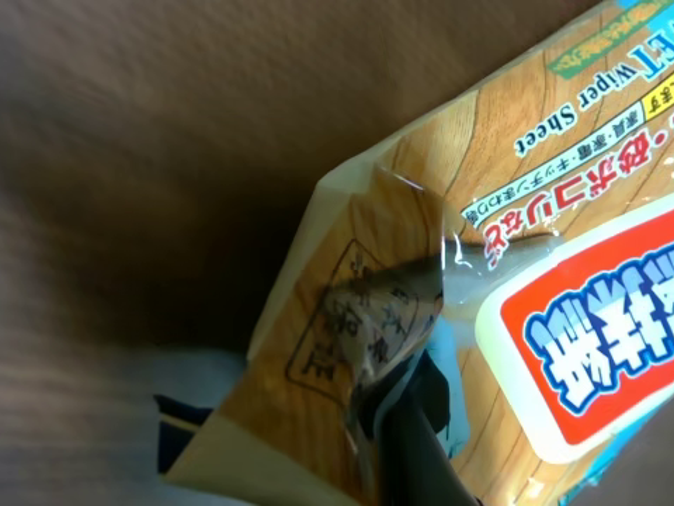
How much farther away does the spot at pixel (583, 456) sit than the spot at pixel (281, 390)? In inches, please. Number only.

1.5

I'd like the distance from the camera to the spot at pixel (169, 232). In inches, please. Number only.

3.2

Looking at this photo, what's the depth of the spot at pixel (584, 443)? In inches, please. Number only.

4.1

